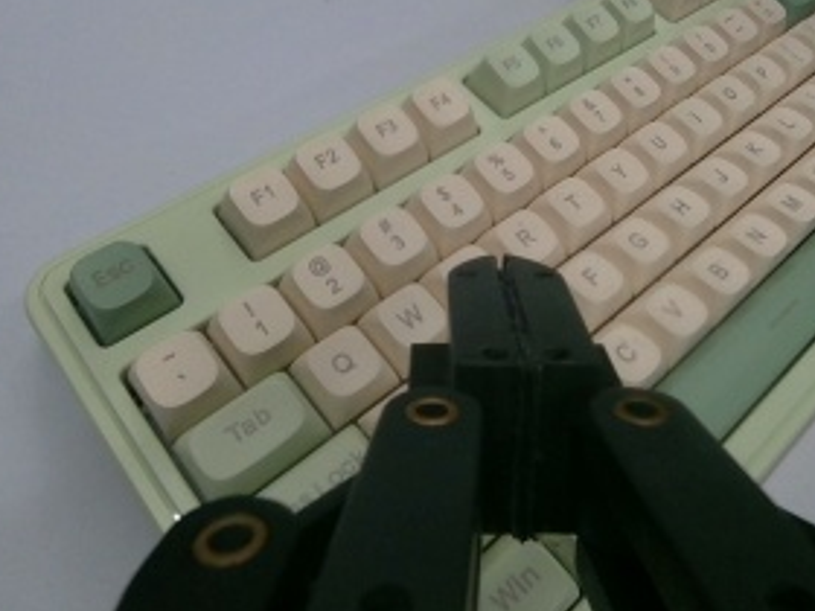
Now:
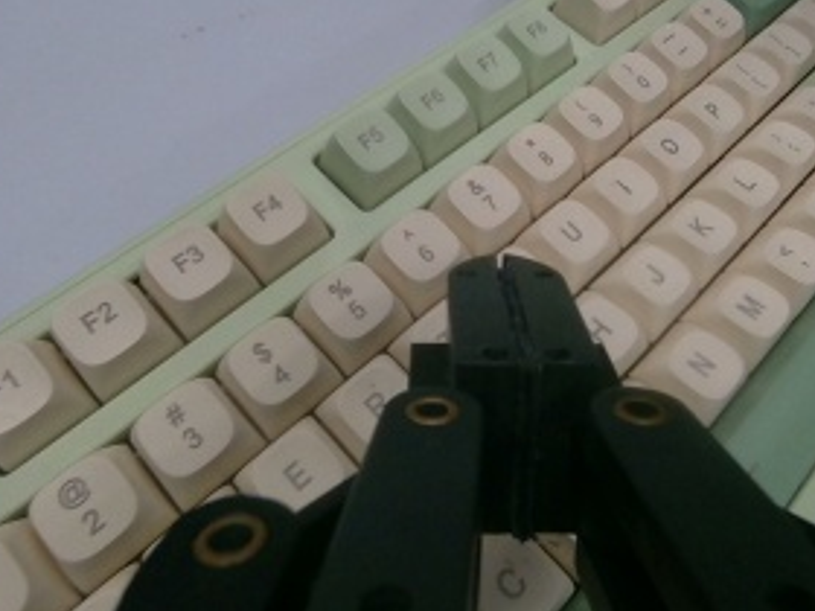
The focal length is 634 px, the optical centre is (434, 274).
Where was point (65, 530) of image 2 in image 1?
[317, 289]
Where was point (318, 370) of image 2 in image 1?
[484, 211]
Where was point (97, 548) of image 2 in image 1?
[339, 303]
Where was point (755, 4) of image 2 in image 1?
[795, 1]
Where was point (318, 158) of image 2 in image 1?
[465, 80]
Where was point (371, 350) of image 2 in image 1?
[517, 205]
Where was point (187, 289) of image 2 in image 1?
[388, 148]
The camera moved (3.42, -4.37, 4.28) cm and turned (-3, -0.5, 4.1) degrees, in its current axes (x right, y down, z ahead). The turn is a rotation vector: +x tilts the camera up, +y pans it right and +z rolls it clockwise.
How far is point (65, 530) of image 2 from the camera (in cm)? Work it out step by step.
Match in image 1: (317, 289)
Lens distortion: small
With the camera's turn undone = (317, 289) rotated by (3, 0.5, -4.1) degrees = (323, 264)
Disparity in y = 264 - 530 = -266 px
Pixels from centre = 264 - 274 = -10 px
Depth = (focal length · move down - pixels from centre · move ahead) / disparity = (634 · (-4.37) - (-10) · 4.28) / (-266) = (-2770.58 - (-42.8)) / (-266) = -2727.78 / (-266) = 10.3 cm
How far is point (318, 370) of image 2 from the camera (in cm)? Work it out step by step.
Match in image 1: (484, 211)
Lens distortion: small
With the camera's turn undone = (484, 211) rotated by (3, 0.5, -4.1) degrees = (484, 174)
Disparity in y = 174 - 370 = -196 px
Pixels from centre = 174 - 274 = -100 px
Depth = (focal length · move down - pixels from centre · move ahead) / disparity = (634 · (-4.37) - (-100) · 4.28) / (-196) = (-2770.58 - (-428)) / (-196) = -2342.58 / (-196) = 12.0 cm
